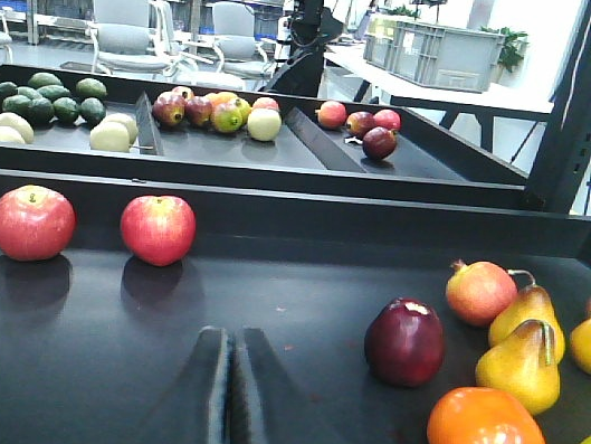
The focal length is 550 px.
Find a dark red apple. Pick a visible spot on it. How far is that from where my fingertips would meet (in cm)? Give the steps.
Where the fingertips would meet: pixel (232, 369), depth ≈ 12.0 cm
Dark red apple: pixel (406, 340), depth ≈ 53.4 cm
Ahead = object depth - fingertip depth = 53.4 - 12.0 = 41.4 cm
Right of the fingertips ≈ 16.7 cm
Down from the fingertips ≈ 7.5 cm
Total distance = √(ahead² + right² + down²) = √(41.4² + 16.7² + 7.5²) = 45.3 cm
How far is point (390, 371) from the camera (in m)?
0.54
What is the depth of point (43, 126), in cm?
124.9
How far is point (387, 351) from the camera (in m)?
0.54
